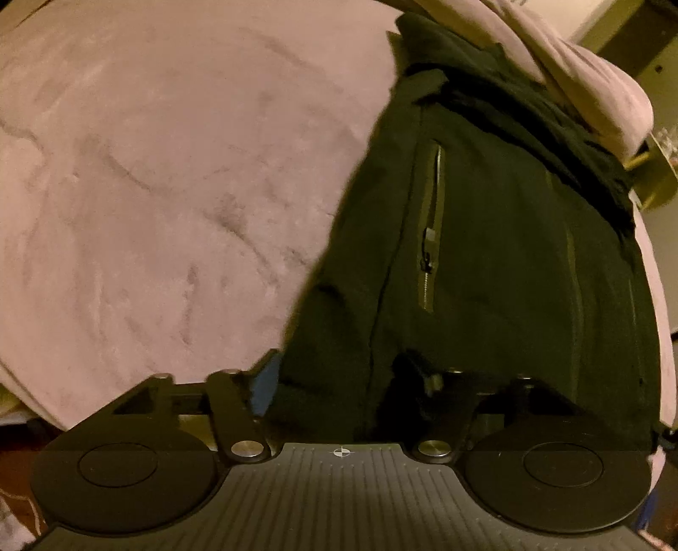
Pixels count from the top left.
1. closer one? the spot at pixel (517,344) / the spot at pixel (206,365)
When the spot at pixel (517,344) and the spot at pixel (206,365) are compared by distance to the camera, the closer is the spot at pixel (206,365).
2. I'd like the distance from the camera to the black jacket at pixel (488,237).
The black jacket at pixel (488,237) sits 8.4 in from the camera.
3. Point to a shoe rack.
No shoe rack in view, so I can't say.
4. Estimate the camera's range to the spot at pixel (132,193).
The range from the camera to the spot at pixel (132,193) is 6.0 in.
